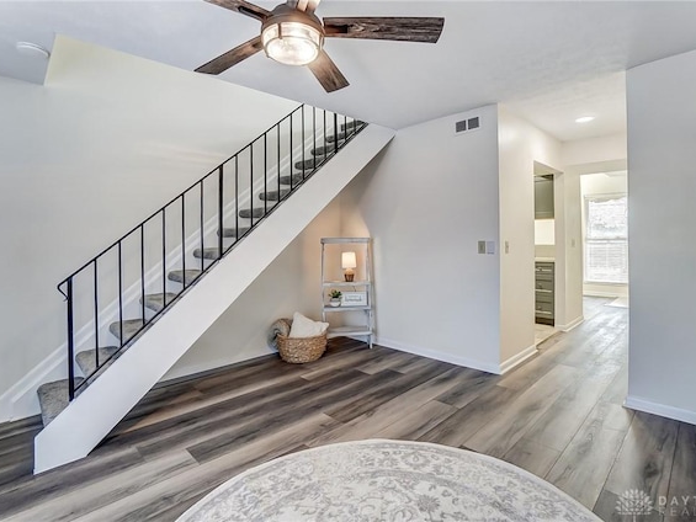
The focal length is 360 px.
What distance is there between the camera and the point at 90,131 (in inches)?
117

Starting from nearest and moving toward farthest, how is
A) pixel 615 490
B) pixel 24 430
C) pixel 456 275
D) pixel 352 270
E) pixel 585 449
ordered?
1. pixel 615 490
2. pixel 585 449
3. pixel 24 430
4. pixel 456 275
5. pixel 352 270

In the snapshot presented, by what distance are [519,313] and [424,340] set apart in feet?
3.32

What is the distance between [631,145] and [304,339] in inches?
129

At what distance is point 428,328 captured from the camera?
12.6 feet

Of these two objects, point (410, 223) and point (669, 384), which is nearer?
point (669, 384)

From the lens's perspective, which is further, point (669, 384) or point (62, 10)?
point (669, 384)

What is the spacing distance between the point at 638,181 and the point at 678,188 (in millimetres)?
233

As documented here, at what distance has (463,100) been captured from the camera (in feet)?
10.3

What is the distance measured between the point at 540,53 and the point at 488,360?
2544 millimetres

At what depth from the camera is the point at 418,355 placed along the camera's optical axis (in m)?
3.91

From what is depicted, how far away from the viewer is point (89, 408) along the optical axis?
220 cm

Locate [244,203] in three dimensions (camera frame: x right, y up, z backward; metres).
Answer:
(-1.13, 0.63, -3.93)

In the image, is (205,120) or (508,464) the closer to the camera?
(508,464)

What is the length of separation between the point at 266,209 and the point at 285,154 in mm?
1238

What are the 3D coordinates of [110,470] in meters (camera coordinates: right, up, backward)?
(-1.34, -1.18, -2.04)

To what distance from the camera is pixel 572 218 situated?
4.86 m

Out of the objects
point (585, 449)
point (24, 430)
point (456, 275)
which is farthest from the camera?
point (456, 275)

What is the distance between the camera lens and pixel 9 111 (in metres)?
2.67

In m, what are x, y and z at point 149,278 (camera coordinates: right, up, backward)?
(-1.80, -0.16, -3.29)

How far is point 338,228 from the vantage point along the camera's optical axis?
4866mm

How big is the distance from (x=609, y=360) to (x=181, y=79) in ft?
16.9

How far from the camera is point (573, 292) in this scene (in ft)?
16.4
